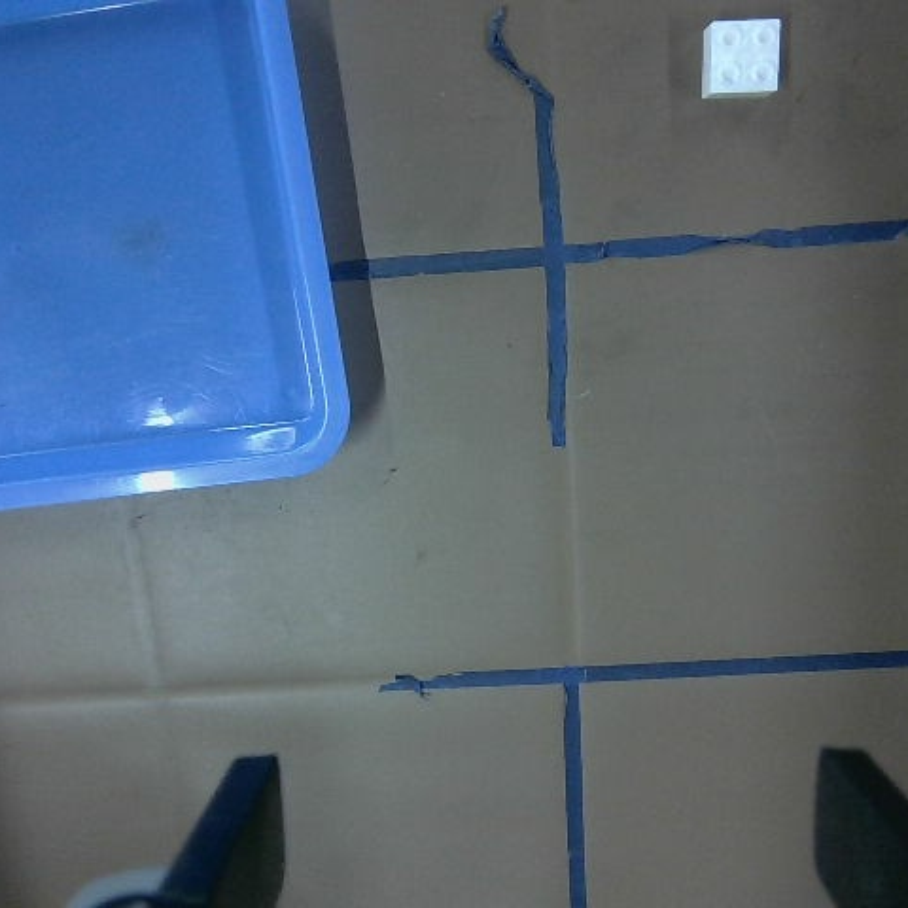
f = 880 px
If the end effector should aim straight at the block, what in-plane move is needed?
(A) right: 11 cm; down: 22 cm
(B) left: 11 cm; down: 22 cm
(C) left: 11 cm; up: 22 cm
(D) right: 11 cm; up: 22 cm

D

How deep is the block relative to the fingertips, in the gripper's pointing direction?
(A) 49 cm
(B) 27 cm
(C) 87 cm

B

